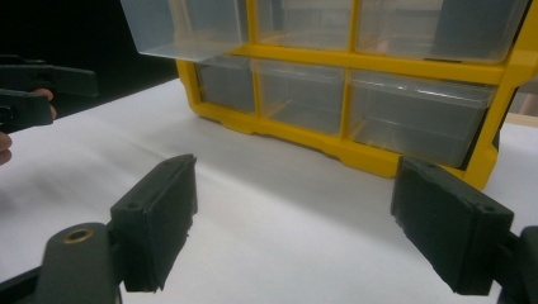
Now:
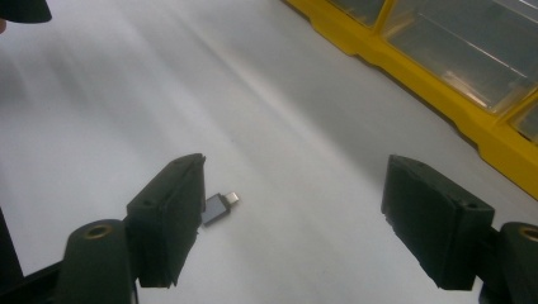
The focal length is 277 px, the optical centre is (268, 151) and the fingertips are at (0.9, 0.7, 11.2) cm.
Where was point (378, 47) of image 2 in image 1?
[264, 123]
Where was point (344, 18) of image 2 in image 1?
[240, 114]
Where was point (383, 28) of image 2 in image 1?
[263, 112]
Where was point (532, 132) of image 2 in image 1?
[361, 138]
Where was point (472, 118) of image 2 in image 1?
[328, 142]
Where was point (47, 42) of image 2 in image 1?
[33, 173]
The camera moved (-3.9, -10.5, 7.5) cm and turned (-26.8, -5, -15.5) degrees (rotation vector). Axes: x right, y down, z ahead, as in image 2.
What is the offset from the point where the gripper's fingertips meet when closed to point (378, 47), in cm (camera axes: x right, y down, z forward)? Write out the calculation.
Match in image 1: (264, 123)
Lens distortion: small
Corrected for the turn = (264, 123) rotated by (26.8, 5, 15.5) degrees = (319, -21)
Parallax in y = -21 - 47 = -68 px
Pixels from centre = -21 - 151 = -172 px
Depth = (focal length * move down - pixels from centre * move ahead) / parallax = (277 * (-10.5) - (-172) * 7.5) / (-68) = (-2908.5 - (-1290)) / (-68) = -1618.5 / (-68) = 23.8 cm
Right of the camera ~ 9.6 cm
Down from the camera ~ -9.1 cm
Offset = (right, down, depth) - fingertips = (9.6, -9.1, 23.8) - (0.9, 0.7, 11.2) = (8.7, -9.8, 12.6) cm
Between the fingers? no
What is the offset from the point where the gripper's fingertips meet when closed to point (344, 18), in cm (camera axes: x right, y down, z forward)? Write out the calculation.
Match in image 1: (240, 114)
Lens distortion: small
Corrected for the turn = (240, 114) rotated by (26.8, 5, 15.5) degrees = (294, -41)
Parallax in y = -41 - 18 = -59 px
Pixels from centre = -41 - 151 = -192 px
Depth = (focal length * move down - pixels from centre * move ahead) / parallax = (277 * (-10.5) - (-192) * 7.5) / (-59) = (-2908.5 - (-1440)) / (-59) = -1468.5 / (-59) = 24.9 cm
Right of the camera ~ 6.9 cm
Down from the camera ~ -12.1 cm
Offset = (right, down, depth) - fingertips = (6.9, -12.1, 24.9) - (0.9, 0.7, 11.2) = (6.0, -12.8, 13.7) cm
Between the fingers? no
